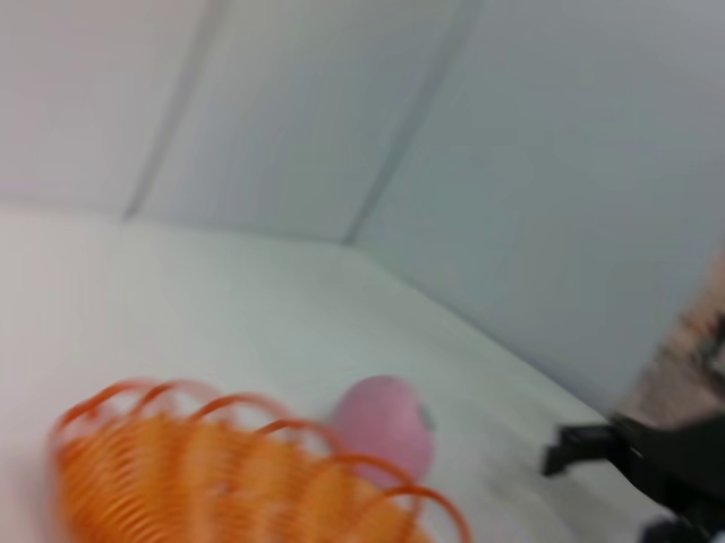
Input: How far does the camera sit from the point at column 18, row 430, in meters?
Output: The point at column 18, row 430 sits about 0.282 meters away.
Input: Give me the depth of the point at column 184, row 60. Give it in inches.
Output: The point at column 184, row 60 sits about 21.6 inches away.
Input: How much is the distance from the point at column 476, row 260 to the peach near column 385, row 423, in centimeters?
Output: Somewhere around 56.6 centimeters.
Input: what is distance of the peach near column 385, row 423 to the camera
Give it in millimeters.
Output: It's about 380 millimeters away.
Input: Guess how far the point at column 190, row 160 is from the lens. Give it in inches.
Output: That's 24.4 inches.
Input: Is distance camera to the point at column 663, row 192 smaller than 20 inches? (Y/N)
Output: N
